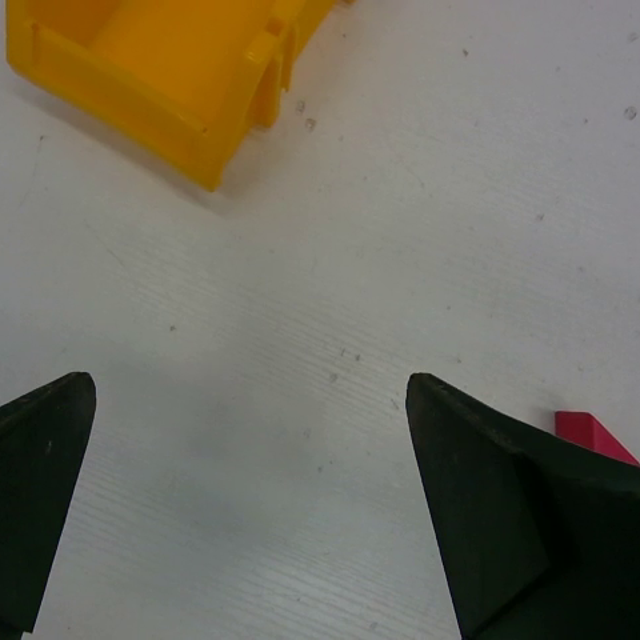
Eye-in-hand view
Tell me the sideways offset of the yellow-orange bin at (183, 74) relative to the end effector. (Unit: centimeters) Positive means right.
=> -4.0
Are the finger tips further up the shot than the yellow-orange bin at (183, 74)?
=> no
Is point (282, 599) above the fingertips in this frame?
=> no
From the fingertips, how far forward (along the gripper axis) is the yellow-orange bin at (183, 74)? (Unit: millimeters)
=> 209
